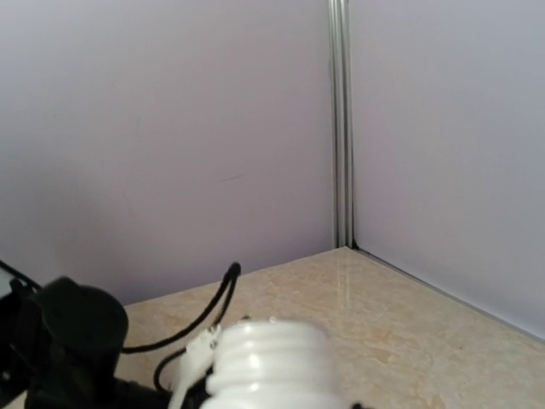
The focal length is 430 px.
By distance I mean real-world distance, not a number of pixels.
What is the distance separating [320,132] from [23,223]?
0.588 metres

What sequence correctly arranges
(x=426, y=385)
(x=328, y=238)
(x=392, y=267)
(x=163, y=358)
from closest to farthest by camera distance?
(x=426, y=385) → (x=163, y=358) → (x=392, y=267) → (x=328, y=238)

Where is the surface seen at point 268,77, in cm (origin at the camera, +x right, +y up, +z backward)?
(0.1, 24.1, -80.3)

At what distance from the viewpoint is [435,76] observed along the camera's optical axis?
0.662 m

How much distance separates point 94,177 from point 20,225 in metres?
0.145

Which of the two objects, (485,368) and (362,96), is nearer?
(485,368)

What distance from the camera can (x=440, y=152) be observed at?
0.685m

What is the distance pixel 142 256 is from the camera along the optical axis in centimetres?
76.5

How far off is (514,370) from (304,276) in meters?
0.400

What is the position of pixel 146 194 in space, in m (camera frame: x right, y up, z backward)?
(-0.213, 0.018, -0.743)

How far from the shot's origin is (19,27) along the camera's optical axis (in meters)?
0.581

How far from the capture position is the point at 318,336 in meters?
0.089

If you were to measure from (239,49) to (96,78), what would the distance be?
0.260 meters

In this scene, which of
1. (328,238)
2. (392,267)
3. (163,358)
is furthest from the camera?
(328,238)

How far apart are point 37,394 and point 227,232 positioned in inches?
22.72

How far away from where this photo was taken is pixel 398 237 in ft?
2.705

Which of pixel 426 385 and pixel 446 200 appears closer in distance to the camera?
pixel 426 385

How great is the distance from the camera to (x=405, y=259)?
0.814 metres

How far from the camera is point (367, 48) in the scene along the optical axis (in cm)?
79.5

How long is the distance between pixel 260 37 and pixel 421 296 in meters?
0.540

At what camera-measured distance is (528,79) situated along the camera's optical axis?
0.516 metres

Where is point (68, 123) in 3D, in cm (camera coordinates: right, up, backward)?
(-31.9, 12.9, -65.2)

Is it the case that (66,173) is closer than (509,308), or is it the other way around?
(509,308)
